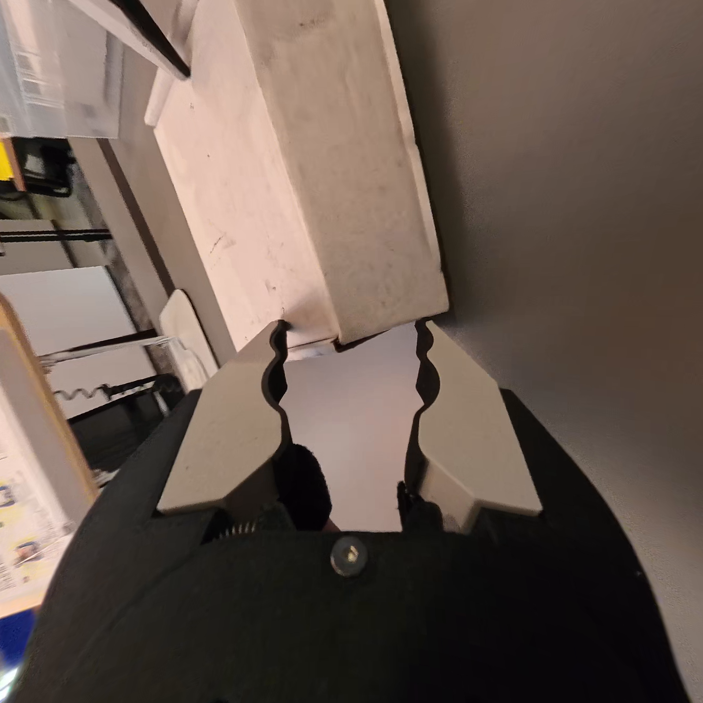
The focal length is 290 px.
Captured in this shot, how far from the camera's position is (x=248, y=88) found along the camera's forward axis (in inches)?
4.33

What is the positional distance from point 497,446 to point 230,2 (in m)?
0.166

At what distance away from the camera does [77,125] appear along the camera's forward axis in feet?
1.033

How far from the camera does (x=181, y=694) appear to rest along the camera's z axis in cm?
3.7

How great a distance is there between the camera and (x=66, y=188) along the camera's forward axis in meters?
2.307

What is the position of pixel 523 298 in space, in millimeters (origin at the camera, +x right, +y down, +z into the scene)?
(70, -21, 119)

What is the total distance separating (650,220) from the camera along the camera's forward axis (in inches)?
3.53

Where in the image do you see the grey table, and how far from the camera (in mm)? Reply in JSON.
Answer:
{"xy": [570, 190], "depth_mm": 100}

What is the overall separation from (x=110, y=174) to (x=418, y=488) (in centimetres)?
56.8

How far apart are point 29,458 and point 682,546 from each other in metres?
0.451

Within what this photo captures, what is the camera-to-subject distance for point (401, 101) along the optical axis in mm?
115

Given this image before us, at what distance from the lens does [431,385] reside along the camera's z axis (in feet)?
0.318

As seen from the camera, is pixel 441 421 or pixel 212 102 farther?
pixel 212 102

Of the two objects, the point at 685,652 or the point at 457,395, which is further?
the point at 685,652

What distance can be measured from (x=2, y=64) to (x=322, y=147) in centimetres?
34.6

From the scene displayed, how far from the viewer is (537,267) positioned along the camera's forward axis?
0.113 meters

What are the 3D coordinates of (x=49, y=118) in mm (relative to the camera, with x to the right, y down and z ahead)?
(-303, -234, 296)

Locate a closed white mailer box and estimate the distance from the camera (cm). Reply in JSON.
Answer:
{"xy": [304, 171], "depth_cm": 11.0}
